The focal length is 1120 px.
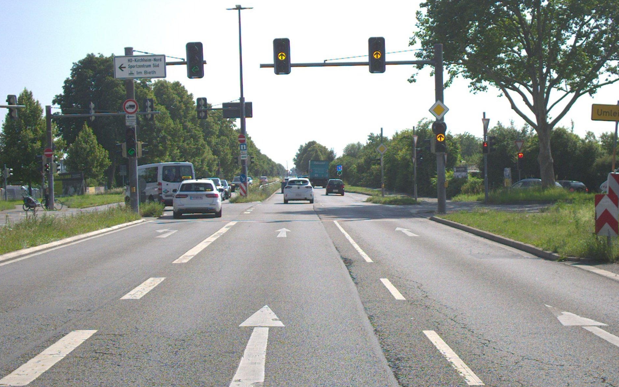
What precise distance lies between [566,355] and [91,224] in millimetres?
22576

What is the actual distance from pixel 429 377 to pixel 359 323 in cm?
328

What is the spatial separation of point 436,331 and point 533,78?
50172mm

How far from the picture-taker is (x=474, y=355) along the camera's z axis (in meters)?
9.81

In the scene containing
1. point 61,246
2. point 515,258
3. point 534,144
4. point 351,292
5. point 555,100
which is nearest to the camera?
point 351,292

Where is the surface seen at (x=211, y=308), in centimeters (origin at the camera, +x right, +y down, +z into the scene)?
(-117, 137, 1341)

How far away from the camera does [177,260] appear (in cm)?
2077

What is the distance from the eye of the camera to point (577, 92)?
5704 centimetres

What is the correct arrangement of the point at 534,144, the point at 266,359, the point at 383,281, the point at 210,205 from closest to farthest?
the point at 266,359 → the point at 383,281 → the point at 210,205 → the point at 534,144

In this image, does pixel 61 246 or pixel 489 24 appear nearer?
pixel 61 246

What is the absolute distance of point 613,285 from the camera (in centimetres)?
1614

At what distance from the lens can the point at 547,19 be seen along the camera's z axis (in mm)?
55577

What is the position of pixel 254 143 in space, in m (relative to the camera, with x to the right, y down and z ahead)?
(-3.42, -3.10, 70.31)

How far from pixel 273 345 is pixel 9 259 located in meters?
11.2

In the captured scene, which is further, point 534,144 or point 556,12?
point 534,144

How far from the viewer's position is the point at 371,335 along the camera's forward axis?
11127 mm

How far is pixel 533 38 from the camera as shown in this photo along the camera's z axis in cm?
5768

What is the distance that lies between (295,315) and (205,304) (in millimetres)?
1615

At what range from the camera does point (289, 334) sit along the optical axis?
442 inches

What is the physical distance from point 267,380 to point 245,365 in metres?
0.78

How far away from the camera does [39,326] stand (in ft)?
38.3

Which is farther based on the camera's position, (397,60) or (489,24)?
(489,24)

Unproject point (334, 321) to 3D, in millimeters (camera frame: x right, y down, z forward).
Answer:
(271, 1379, 12153)
